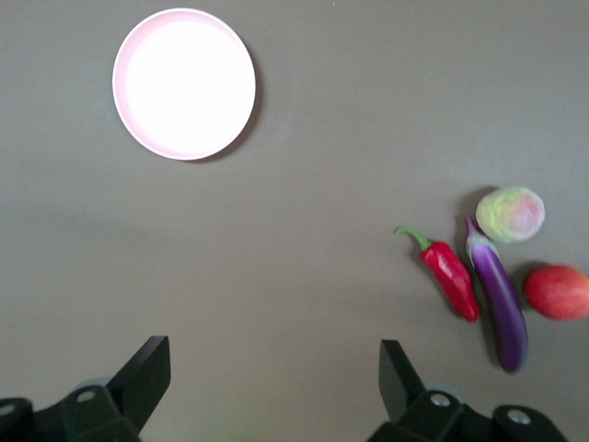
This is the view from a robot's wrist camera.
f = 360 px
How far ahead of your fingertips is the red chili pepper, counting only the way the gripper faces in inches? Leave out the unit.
13.1

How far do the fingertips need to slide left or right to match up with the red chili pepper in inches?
right: 8.9

